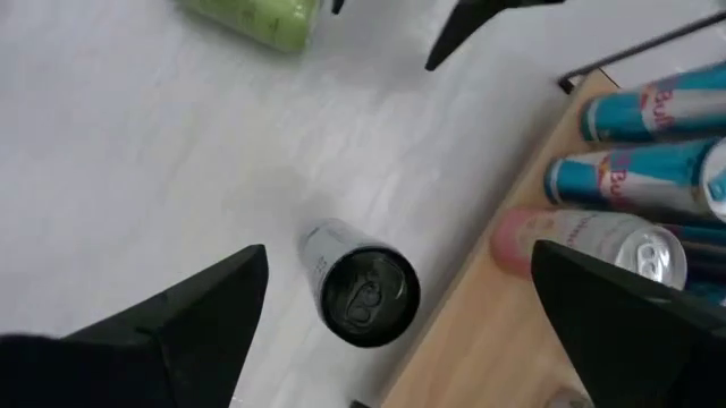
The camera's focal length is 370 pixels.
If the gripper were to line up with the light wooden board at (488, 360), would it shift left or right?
right
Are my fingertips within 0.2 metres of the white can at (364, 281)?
yes
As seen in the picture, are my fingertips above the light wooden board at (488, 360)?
yes
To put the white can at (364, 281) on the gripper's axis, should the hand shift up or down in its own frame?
down
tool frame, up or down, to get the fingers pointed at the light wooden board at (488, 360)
down
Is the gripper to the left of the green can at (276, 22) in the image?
no
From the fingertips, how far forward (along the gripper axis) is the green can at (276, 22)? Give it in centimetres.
20.7
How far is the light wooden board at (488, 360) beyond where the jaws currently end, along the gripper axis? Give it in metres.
0.174
